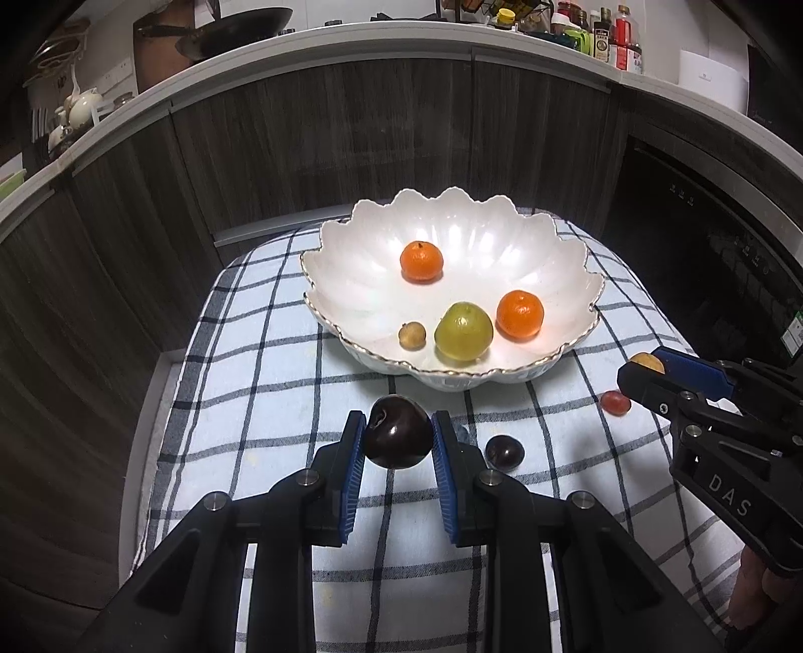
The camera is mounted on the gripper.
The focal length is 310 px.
Looking at the green fruit near (462, 331), how wide is it? Use a full sentence.

The width of the green fruit near (462, 331) is 4.4 cm.

What distance separates the small tan fruit near (412, 333) from the camera? Use a full sentence.

The small tan fruit near (412, 333) is at a depth of 26.1 cm.

Between the dark grape and the checked cloth, which is nearer the lens? Use a full sentence.

Comparing the checked cloth with the dark grape, the nearer to the camera is the dark grape.

Which sits closer to the camera, the dark plum or the white scalloped bowl, in this frame? Use a full sentence.

Of the dark plum and the white scalloped bowl, nearest the camera position is the dark plum.

